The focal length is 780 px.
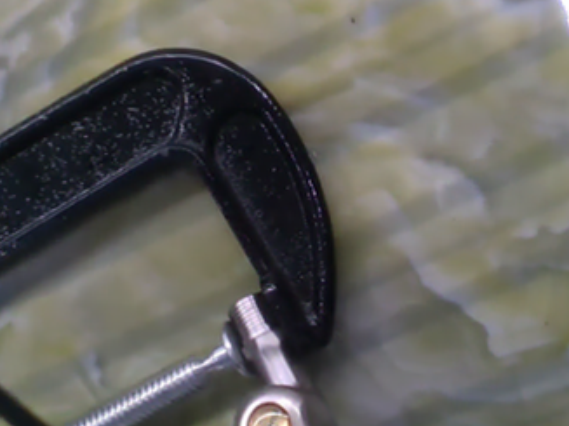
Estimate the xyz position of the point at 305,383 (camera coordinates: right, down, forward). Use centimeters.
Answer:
(0.8, 6.4, 29.5)

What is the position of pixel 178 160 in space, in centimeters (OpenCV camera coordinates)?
(-4.4, -2.1, 32.6)

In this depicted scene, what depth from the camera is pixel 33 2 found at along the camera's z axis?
0.33 meters

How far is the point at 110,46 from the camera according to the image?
1.086 feet

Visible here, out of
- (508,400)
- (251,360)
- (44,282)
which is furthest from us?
(44,282)

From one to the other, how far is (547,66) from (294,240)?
12.1cm

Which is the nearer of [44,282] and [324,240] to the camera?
[324,240]

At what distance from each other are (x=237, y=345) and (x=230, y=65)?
108mm

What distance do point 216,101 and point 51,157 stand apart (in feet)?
0.23

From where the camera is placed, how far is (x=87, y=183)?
32.1 cm

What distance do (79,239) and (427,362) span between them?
15.6 centimetres

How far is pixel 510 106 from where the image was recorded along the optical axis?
1.023 ft

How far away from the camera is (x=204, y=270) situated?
1.092ft

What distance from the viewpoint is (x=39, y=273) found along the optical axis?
1.120ft

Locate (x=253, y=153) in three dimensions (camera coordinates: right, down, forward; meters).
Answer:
(-0.012, -0.023, 0.305)

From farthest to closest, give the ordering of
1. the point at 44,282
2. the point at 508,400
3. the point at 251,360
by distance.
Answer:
the point at 44,282 → the point at 508,400 → the point at 251,360

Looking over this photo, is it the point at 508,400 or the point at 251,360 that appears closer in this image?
the point at 251,360

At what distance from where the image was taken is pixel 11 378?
13.70 inches

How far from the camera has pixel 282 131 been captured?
0.30m

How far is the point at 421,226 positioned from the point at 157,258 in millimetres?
112

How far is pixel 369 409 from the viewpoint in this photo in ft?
1.08
